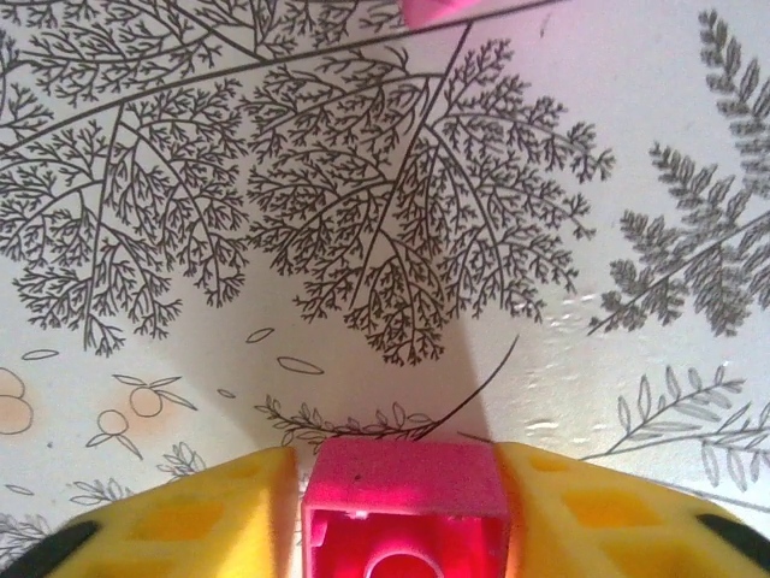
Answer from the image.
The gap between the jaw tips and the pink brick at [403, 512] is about 2 centimeters.
